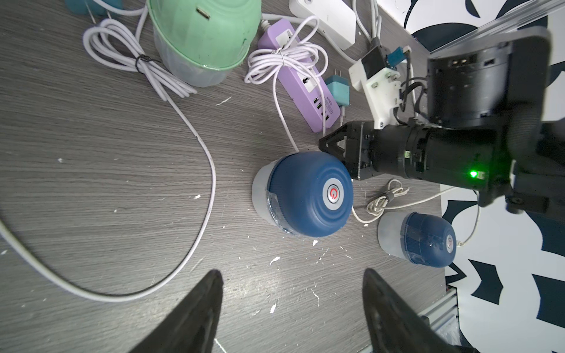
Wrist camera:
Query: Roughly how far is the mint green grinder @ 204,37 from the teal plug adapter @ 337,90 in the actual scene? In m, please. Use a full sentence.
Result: The teal plug adapter @ 337,90 lies at a distance from the mint green grinder @ 204,37 of about 0.24 meters.
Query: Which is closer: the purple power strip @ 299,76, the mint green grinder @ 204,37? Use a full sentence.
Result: Looking at the purple power strip @ 299,76 and the mint green grinder @ 204,37, the camera sits closer to the mint green grinder.
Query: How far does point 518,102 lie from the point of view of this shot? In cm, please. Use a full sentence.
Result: The camera is separated from point 518,102 by 13 centimeters.
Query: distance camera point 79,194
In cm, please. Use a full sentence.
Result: Point 79,194 lies at roughly 18 centimeters from the camera.
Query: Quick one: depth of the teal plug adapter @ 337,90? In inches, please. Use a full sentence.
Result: Looking through the camera, the teal plug adapter @ 337,90 is about 13 inches away.
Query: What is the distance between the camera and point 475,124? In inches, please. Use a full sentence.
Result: Along the camera's viewing axis, point 475,124 is 6 inches out.
